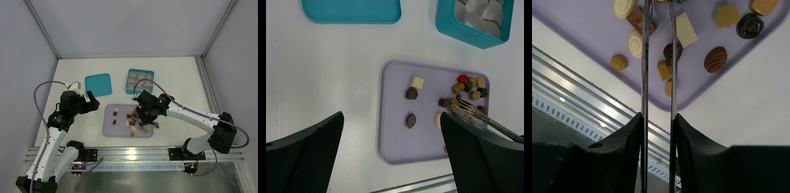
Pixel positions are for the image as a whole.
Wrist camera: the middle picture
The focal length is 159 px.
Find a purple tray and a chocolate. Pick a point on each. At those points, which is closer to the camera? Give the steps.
Purple tray: pixel (395, 136), depth ~ 33.8 cm
Chocolate: pixel (457, 87), depth ~ 38.6 cm
Comparison: 33.8 < 38.6
Answer: purple tray
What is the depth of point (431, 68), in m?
0.370
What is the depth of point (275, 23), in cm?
25.5
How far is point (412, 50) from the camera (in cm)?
35.2
